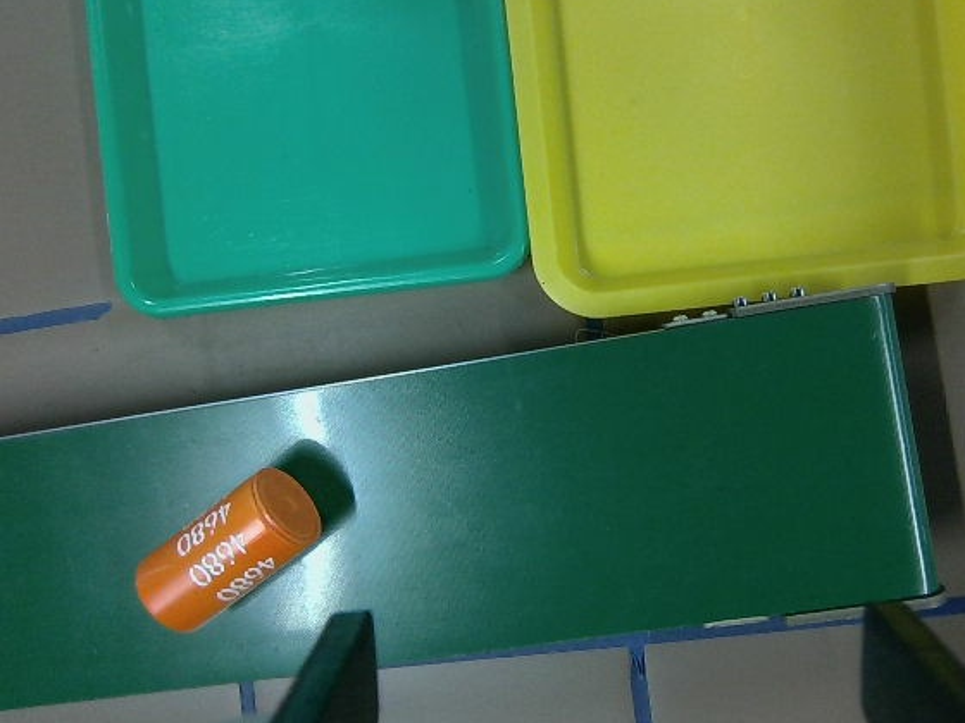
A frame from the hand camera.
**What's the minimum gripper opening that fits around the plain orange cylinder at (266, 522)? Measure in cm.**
Around 4.7 cm

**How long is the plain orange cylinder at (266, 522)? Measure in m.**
Around 0.101 m

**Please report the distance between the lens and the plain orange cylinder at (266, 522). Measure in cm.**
Around 39.7 cm

